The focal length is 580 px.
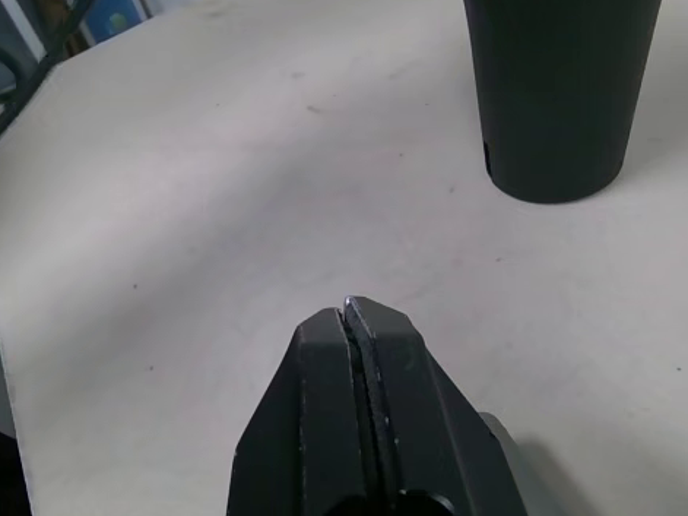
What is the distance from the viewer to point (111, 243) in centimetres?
32.8

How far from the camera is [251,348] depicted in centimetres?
24.6

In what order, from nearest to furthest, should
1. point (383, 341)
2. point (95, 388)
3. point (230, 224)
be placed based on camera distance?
1. point (383, 341)
2. point (95, 388)
3. point (230, 224)

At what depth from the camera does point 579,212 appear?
0.255m

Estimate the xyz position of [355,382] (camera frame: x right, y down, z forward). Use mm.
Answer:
(1, 16, 74)

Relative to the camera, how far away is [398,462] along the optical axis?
61mm

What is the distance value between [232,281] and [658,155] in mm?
196

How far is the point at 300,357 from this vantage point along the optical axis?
0.076m

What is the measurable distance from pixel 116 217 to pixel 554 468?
10.90 inches

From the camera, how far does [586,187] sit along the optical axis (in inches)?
10.15

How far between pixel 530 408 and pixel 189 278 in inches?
6.75

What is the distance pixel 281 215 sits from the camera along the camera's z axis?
30.6cm

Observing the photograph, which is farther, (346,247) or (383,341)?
(346,247)

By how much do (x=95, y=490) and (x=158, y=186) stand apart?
0.197 meters

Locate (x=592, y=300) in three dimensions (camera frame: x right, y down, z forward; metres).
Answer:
(0.090, 0.016, 0.222)

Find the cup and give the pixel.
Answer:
(560, 65)

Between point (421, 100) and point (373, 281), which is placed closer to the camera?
point (373, 281)

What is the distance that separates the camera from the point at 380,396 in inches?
2.73
